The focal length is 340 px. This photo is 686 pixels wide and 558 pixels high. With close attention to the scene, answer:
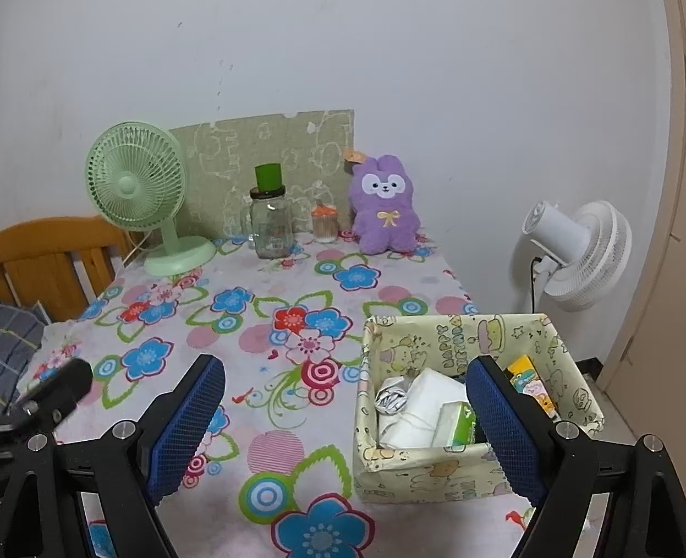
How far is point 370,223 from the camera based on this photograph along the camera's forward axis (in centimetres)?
65.9

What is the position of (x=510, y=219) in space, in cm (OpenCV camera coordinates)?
(44.5, -15.4, 81.2)

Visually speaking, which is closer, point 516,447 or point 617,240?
point 516,447

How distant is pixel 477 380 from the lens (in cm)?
10.6

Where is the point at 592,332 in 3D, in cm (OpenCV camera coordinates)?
(96.7, 21.5, 104.3)

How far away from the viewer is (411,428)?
0.258m

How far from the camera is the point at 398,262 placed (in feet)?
2.100

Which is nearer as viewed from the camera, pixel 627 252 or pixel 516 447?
pixel 516 447

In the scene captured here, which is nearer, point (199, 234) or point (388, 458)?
point (388, 458)

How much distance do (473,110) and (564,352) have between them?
0.628m

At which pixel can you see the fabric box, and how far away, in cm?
(474,485), 21.7 cm

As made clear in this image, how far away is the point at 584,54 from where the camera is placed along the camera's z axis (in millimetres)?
580

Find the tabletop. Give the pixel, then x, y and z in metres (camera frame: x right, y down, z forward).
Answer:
(292, 452), at (-0.049, 0.171, 0.300)

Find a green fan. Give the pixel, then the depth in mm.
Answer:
[141, 198], 518 mm

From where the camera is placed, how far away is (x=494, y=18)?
0.559 metres

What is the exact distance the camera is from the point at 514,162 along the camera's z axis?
0.737 m

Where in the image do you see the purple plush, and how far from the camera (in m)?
[384, 204], 0.656 m

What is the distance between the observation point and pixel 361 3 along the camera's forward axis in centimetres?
55.1

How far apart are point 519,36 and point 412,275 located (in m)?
0.649

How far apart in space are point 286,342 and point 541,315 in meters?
0.320

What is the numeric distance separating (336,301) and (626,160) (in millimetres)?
985

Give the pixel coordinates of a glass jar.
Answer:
[270,220]

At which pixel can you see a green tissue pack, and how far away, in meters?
[457, 424], 0.239 meters
